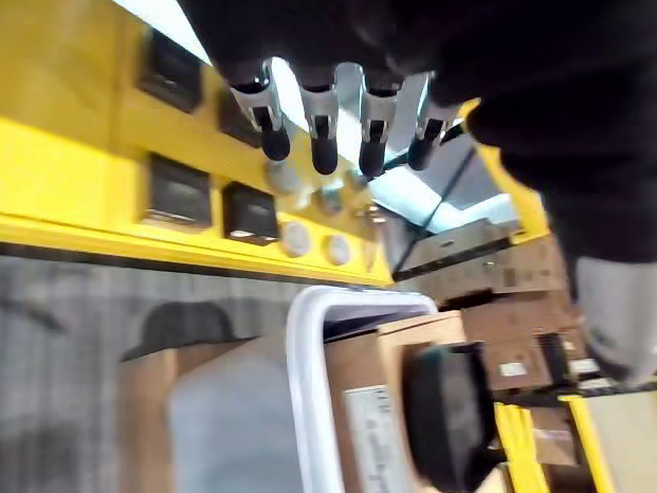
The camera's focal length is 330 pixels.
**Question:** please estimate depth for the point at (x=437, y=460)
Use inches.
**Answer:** ~10.5 inches

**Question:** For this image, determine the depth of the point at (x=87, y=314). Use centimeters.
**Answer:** ~58.0 centimeters

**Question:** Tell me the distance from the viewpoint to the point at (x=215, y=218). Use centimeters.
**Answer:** ~60.4 centimeters

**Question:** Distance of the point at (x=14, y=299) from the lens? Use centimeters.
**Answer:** ~51.1 centimeters

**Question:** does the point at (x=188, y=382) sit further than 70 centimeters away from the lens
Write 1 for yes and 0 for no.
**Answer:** 0

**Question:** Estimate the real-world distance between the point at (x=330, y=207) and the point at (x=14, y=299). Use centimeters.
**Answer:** ~70.9 centimeters

